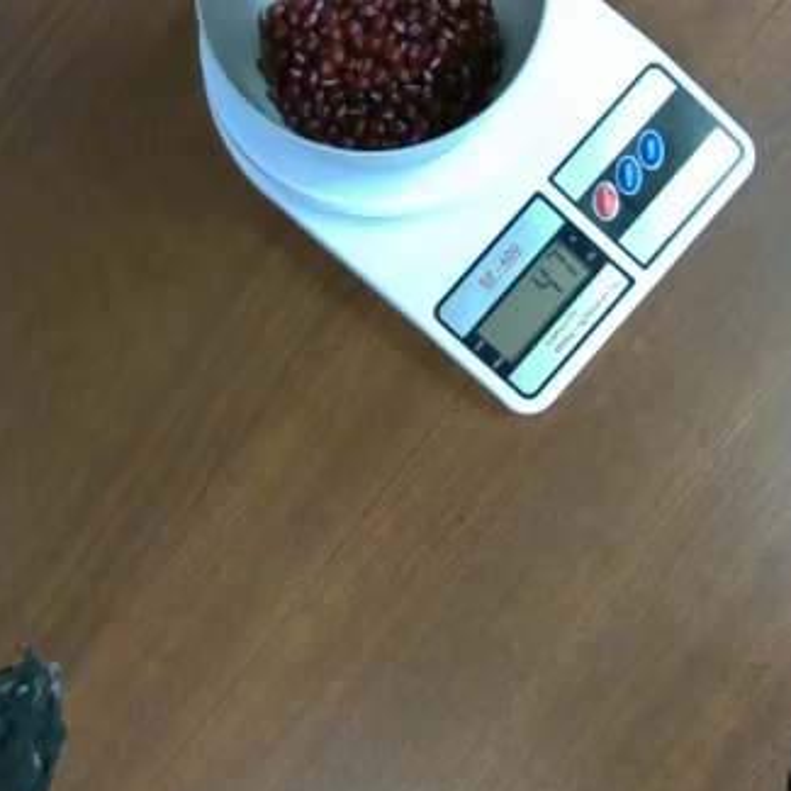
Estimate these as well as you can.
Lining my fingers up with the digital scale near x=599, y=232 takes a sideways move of 6.6 centimetres to the right.
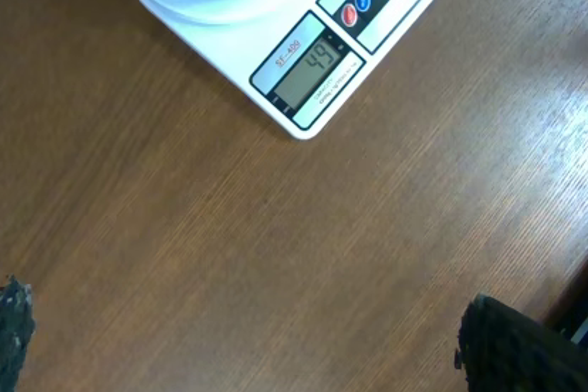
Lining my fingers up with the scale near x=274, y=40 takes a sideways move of 1.5 centimetres to the right.
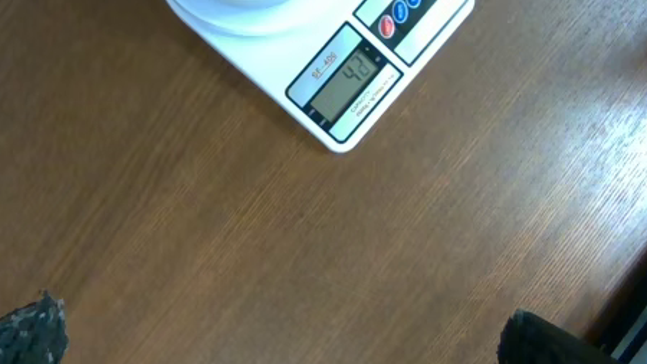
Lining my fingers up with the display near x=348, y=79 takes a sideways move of 4.1 centimetres to the right.
